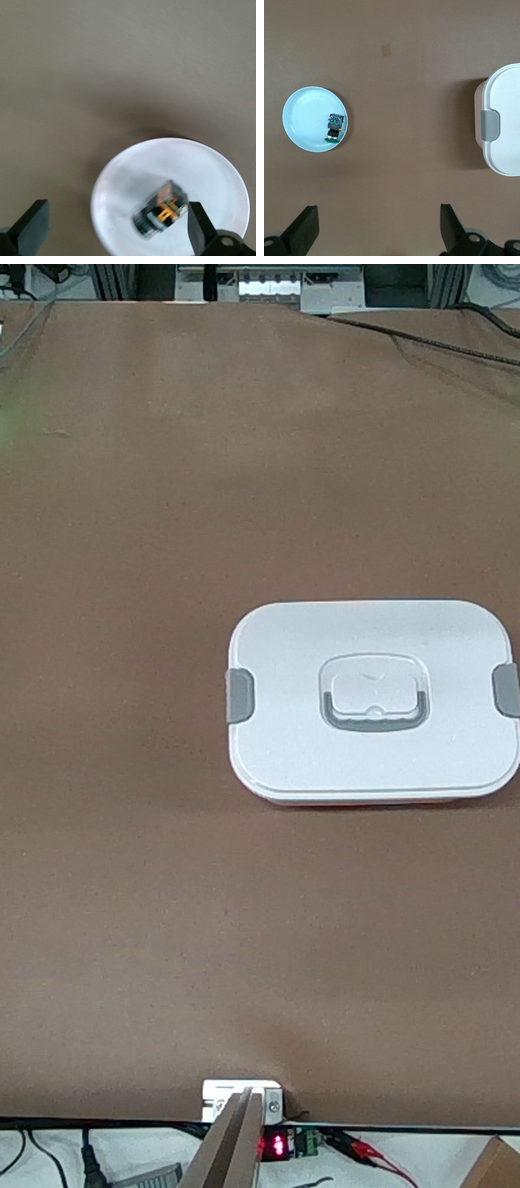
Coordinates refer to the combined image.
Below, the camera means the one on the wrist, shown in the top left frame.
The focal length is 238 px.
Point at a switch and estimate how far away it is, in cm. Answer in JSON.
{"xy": [162, 216], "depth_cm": 26.3}
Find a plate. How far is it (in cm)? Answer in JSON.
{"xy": [208, 172], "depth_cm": 27.7}
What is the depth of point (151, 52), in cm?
26.4
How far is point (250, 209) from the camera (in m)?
0.291
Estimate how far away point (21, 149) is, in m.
0.301
